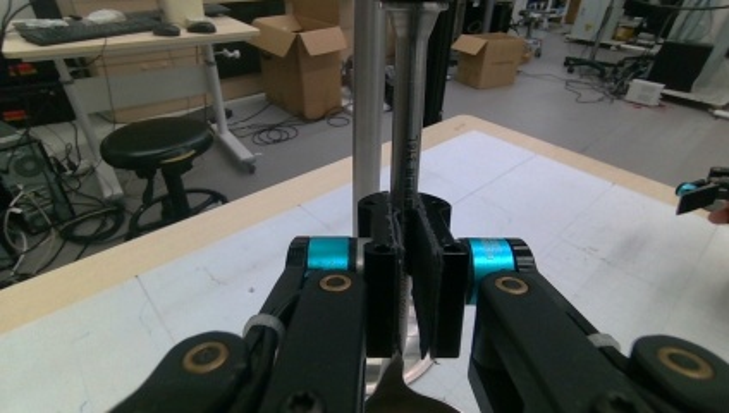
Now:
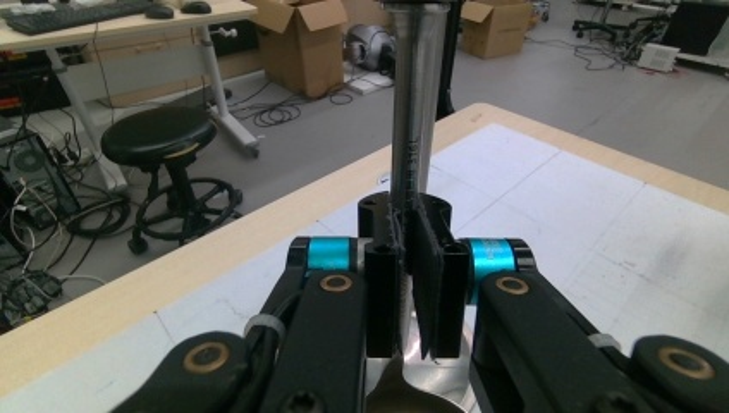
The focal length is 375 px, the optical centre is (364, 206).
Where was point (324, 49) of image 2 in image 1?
[323, 73]
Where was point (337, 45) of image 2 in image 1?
[337, 71]
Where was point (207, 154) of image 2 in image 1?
[204, 168]
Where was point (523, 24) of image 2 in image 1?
[516, 58]
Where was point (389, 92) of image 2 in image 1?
[387, 115]
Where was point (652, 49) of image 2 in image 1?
[639, 84]
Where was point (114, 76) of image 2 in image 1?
[119, 90]
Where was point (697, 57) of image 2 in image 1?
[681, 93]
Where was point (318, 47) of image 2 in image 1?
[318, 71]
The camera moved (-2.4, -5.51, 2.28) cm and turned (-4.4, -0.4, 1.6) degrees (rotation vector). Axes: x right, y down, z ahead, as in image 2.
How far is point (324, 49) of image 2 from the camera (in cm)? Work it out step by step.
Match in image 1: (323, 73)
Lens distortion: small
Without the rotation = (323, 73) rotated by (4.4, 0.4, -1.6) degrees = (320, 41)
Disparity in y = 41 − 49 = -8 px, too small to triangulate
Depth by eye ≈ 219.5 cm
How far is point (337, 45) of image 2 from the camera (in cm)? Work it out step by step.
Match in image 1: (337, 71)
Lens distortion: small
Without the rotation = (337, 71) rotated by (4.4, 0.4, -1.6) degrees = (335, 38)
Disparity in y = 38 − 45 = -7 px, too small to triangulate
Depth by eye ≈ 224.2 cm
